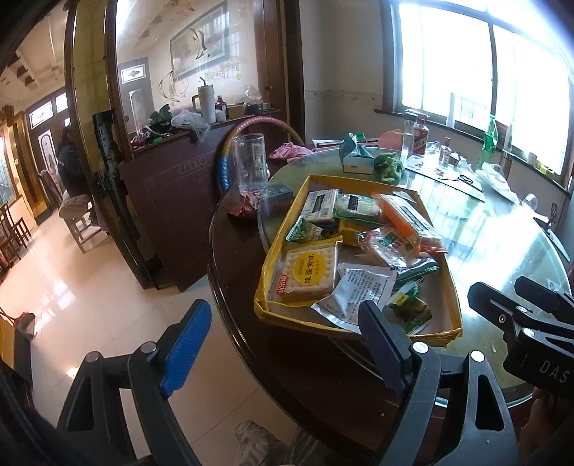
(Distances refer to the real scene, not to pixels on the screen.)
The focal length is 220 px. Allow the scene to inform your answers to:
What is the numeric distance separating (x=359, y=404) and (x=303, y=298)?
0.138 meters

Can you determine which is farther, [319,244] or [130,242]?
[130,242]

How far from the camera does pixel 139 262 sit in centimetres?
113.0

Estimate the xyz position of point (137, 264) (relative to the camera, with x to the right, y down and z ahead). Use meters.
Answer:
(-0.903, 0.137, 1.143)

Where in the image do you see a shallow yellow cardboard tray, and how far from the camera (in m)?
(445, 300), 0.217 m

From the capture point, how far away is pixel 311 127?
1.914 m

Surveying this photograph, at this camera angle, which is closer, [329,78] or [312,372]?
[312,372]

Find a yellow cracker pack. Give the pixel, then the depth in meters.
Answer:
[309, 274], 0.246 meters

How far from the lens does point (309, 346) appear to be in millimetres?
239

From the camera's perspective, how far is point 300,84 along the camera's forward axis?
5.175ft

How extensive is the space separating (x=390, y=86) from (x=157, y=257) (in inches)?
84.60

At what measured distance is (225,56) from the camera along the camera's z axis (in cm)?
112.0

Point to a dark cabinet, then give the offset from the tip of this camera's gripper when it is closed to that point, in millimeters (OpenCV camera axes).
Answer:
(172, 201), offset (-631, -268, 992)

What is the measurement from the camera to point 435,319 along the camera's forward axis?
214 mm

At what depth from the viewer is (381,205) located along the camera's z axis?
1.010 feet

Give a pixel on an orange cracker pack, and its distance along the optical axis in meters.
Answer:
(409,219), 0.266 meters

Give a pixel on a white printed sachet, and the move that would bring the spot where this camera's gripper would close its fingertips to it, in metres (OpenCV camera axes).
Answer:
[359,290], offset (0.075, 0.014, 0.080)

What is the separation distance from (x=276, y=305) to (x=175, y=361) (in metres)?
0.165

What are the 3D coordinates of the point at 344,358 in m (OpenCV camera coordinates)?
(0.068, 0.132, 0.221)

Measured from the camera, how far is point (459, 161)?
0.717m

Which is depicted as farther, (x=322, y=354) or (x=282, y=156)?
(x=282, y=156)

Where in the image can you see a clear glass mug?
[249, 161]

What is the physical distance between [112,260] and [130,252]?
2.253ft
